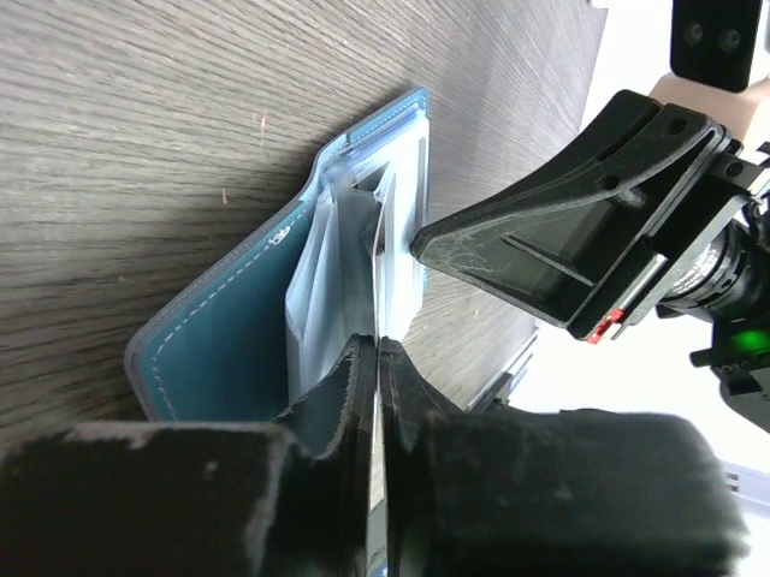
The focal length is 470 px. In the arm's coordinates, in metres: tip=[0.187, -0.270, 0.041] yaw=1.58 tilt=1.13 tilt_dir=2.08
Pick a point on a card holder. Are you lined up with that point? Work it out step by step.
Card holder: pixel (209, 357)
Spot straight below the gripper: (345, 340)
Gap right in the image ≈ -0.046 m
Gap up in the image ≈ 0.016 m, ignoring height (the point only appears below the landing spot because of the viewpoint)
Image right, in the arm's axes = (cos(yaw), sin(yaw)) = (cos(1.58), sin(1.58)) = (-0.009, 1.000)
Image up, in the arm's axes = (-sin(yaw), cos(yaw)) = (-1.000, -0.009)
Move = gap right · image right + gap up · image up = -0.046 · (-0.009, 1.000) + 0.016 · (-1.000, -0.009) = (-0.016, -0.046) m
New position = tip + move = (0.187, -0.270) + (-0.016, -0.046) = (0.171, -0.316) m
Length of the move = √((-0.016)² + (-0.046)²) = 0.049 m
Lined up (within 0.02 m)? 0.049 ≥ 0.02, so no
